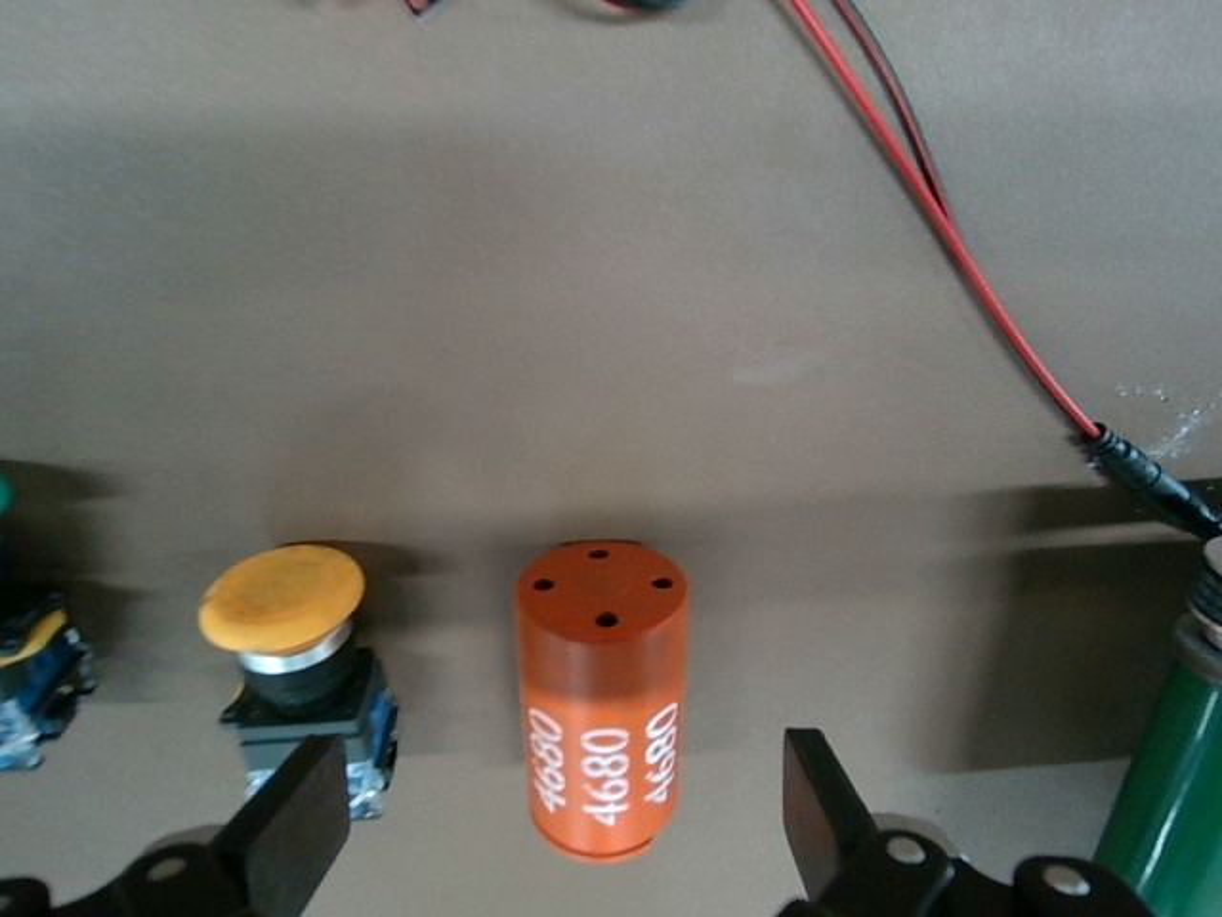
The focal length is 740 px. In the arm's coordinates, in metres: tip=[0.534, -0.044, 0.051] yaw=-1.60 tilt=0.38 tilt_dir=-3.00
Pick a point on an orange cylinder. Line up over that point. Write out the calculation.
Orange cylinder: at (602, 703)
Going straight down, the gripper lands at: (569, 703)
Error right in the picture ≈ 0.008 m
Error up in the picture ≈ 0.000 m
Picture right, in the arm's axes = (cos(yaw), sin(yaw)) = (cos(-1.60), sin(-1.60)) = (-0.029, -1.000)
Picture up, in the arm's axes = (-sin(yaw), cos(yaw)) = (1.000, -0.029)
Move = error right * picture right + error up * picture up = 0.008 * (-0.029, -1.000) + 0.000 * (1.000, -0.029) = (0.000, -0.008) m
Target = tip + move = (0.534, -0.044) + (0.000, -0.008) = (0.534, -0.052) m
Distance to move = sqrt(0.000^2 + (-0.008)^2) = 0.008 m
Lined up before moving (within 0.02 m)? 0.008 < 0.02, so yes
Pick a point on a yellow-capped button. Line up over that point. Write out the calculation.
Yellow-capped button: at (289, 631)
Going straight down, the gripper lands at: (569, 703)
Error right in the picture ≈ -0.066 m
Error up in the picture ≈ 0.015 m
Picture right, in the arm's axes = (cos(yaw), sin(yaw)) = (cos(-1.60), sin(-1.60)) = (-0.029, -1.000)
Picture up, in the arm's axes = (-sin(yaw), cos(yaw)) = (1.000, -0.029)
Move = error right * picture right + error up * picture up = -0.066 * (-0.029, -1.000) + 0.015 * (1.000, -0.029) = (0.017, 0.066) m
Target = tip + move = (0.534, -0.044) + (0.017, 0.066) = (0.551, 0.022) m
Distance to move = sqrt(0.017^2 + 0.066^2) = 0.068 m
Lined up before moving (within 0.02 m)? 0.068 >= 0.02, so no
